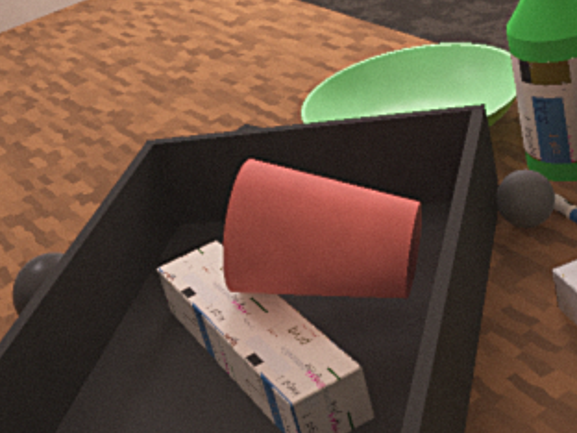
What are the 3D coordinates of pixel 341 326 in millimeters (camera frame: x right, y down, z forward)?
(34, 70, 725)

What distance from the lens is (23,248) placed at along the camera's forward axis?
0.931 metres

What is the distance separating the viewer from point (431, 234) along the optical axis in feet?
2.610

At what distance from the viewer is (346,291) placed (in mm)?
677

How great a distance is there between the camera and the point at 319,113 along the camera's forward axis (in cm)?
96.1

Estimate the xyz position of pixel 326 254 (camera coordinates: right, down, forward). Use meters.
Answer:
(0.022, 0.022, 0.662)

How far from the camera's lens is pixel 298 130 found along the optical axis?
2.712 feet

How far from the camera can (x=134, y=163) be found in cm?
84.0

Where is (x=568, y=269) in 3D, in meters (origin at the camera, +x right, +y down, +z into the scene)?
(0.167, 0.031, 0.674)

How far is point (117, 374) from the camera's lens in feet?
2.421

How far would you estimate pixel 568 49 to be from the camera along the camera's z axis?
0.767 metres

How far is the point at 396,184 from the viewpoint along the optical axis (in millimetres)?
831
